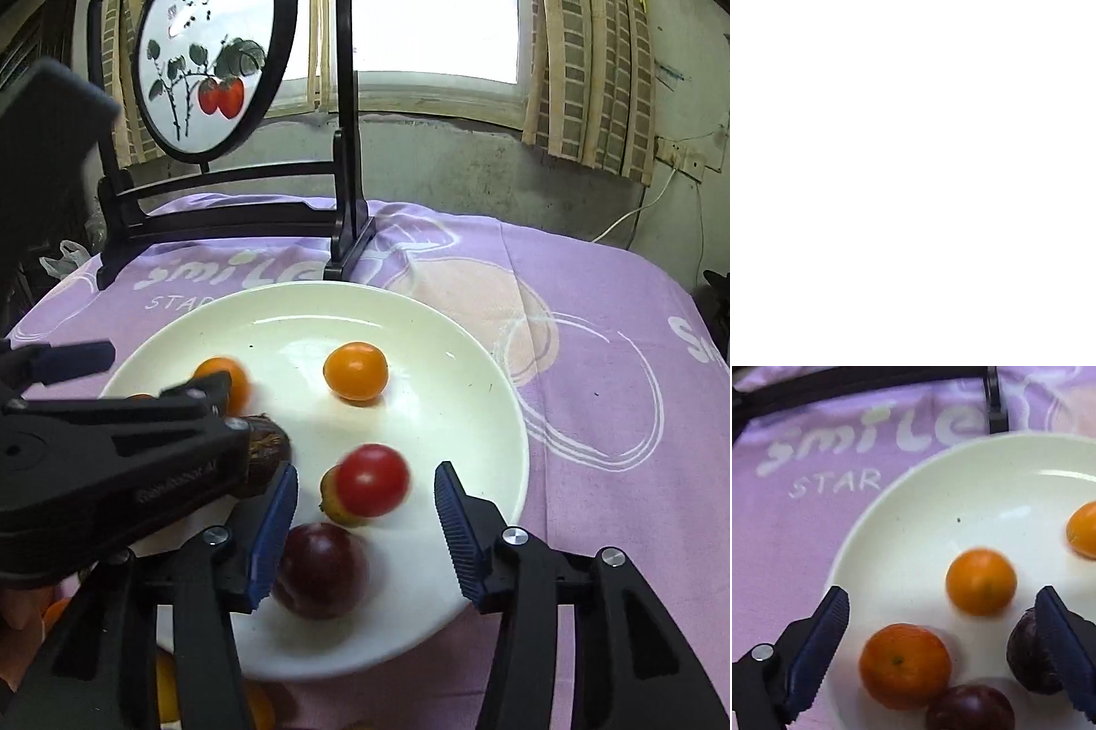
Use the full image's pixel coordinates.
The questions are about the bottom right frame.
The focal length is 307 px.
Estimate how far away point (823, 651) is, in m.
0.084
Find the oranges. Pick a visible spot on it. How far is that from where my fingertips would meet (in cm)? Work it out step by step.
Where the fingertips would meet: at (940, 593), depth ≈ 13.1 cm
Oranges: at (981, 582), depth ≈ 14.8 cm
Ahead = object depth - fingertip depth = 14.8 - 13.1 = 1.7 cm
Right of the fingertips ≈ 2.0 cm
Down from the fingertips ≈ -0.1 cm
Distance = √(ahead² + right² + down²) = √(1.7² + 2.0² + (-0.1)²) = 2.6 cm
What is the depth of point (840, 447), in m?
0.276
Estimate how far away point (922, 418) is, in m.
0.286
